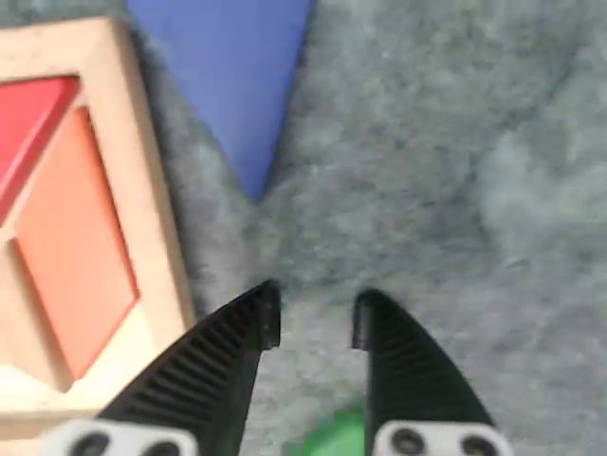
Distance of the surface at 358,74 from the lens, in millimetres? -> Approximately 97 millimetres.
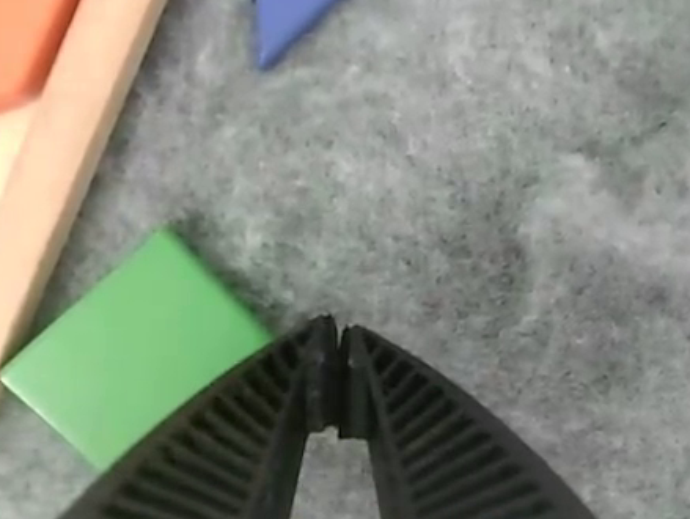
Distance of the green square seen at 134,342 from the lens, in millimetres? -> Approximately 117 millimetres.
